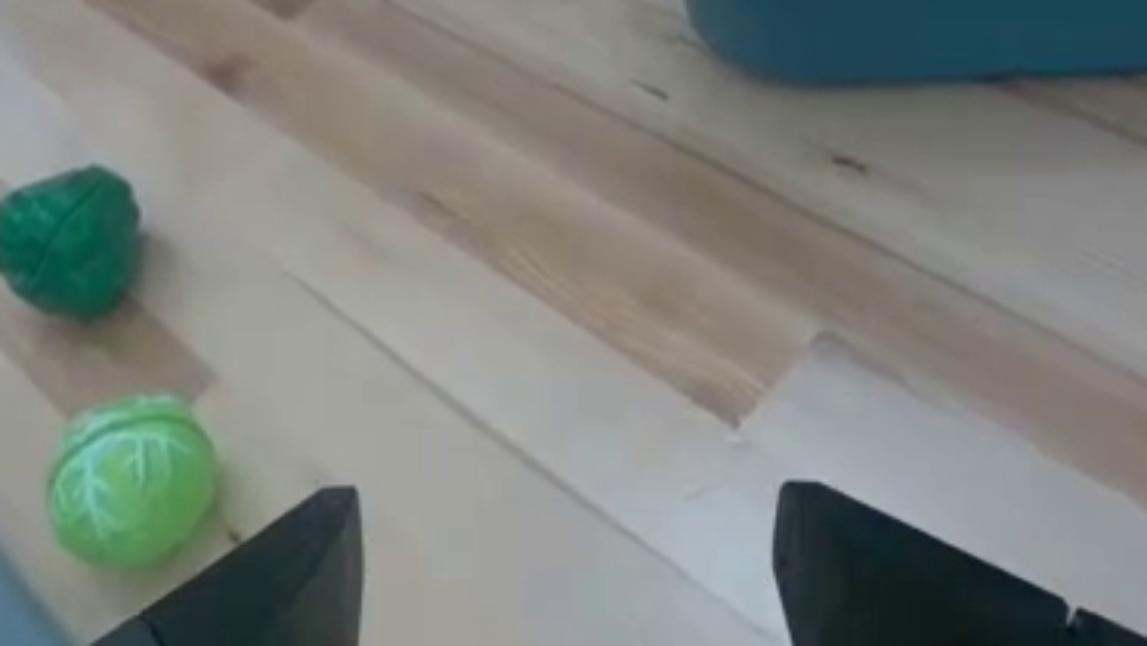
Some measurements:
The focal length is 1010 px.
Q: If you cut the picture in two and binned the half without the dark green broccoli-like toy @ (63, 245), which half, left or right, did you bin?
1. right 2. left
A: 1.
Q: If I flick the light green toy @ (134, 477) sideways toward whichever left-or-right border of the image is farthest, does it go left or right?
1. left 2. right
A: 2.
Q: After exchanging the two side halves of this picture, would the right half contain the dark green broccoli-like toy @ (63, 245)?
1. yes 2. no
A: 1.
